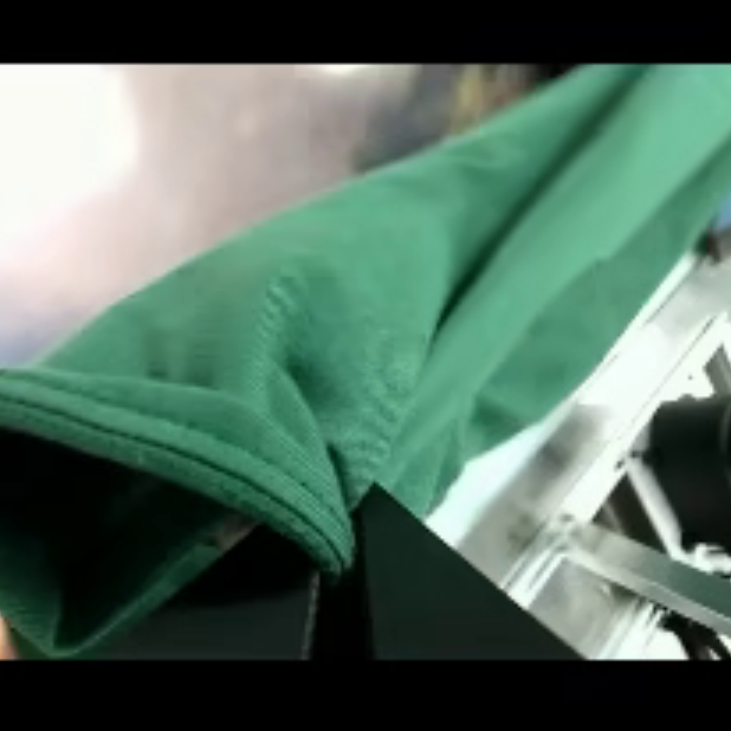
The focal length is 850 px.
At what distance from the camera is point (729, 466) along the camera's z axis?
0.72 m

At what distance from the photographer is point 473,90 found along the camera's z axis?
2.247 feet

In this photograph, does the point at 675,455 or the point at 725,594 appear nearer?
the point at 725,594

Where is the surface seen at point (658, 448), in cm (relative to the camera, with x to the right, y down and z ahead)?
(26.0, 7.4, 76.5)

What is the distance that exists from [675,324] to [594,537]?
0.30 m

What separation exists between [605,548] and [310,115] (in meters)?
0.38

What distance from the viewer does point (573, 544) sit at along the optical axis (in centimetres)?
65.5

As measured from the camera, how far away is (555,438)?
71.7cm

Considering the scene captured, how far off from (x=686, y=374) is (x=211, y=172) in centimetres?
52.1

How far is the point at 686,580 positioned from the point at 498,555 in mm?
143

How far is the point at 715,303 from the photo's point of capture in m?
0.91

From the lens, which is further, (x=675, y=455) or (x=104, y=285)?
(x=675, y=455)

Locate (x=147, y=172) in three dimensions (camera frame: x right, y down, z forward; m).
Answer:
(-0.128, -0.114, 0.497)

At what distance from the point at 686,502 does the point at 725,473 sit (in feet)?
0.19

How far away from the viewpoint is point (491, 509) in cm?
65.5

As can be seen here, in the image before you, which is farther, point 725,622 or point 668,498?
point 668,498

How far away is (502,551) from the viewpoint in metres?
0.66

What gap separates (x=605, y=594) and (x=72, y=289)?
1.663ft

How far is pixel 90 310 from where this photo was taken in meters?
0.47

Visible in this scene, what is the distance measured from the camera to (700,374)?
0.85 meters

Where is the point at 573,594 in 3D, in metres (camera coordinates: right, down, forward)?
(0.169, 0.187, 0.697)
